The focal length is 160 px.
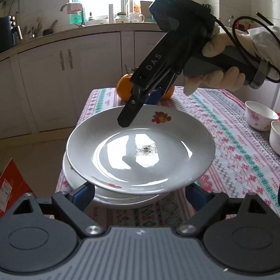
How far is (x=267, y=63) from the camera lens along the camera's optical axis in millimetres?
147

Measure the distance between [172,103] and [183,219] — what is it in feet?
1.167

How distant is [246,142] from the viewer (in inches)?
12.44

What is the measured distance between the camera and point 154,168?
18.2cm

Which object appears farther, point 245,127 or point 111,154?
point 245,127

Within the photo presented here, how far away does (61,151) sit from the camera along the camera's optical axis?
1142 mm

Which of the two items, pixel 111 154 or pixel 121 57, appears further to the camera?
pixel 121 57

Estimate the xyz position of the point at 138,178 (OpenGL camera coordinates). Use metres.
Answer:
(-0.001, -0.042, -0.170)

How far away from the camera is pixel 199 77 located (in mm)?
195

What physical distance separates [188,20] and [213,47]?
0.046 meters

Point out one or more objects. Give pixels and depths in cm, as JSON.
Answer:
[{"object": "white plate", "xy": [140, 151], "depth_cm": 20.4}, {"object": "patterned cloth", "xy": [239, 155], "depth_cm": 28.1}]

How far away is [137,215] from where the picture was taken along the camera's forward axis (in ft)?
0.623

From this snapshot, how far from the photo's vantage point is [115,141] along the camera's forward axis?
0.221m

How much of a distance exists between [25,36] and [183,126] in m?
1.525

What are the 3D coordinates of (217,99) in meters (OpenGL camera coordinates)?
(0.277, 0.146, -0.517)

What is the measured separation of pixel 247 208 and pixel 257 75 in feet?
0.592

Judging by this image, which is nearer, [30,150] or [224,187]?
[224,187]

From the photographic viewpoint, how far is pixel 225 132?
34.7cm
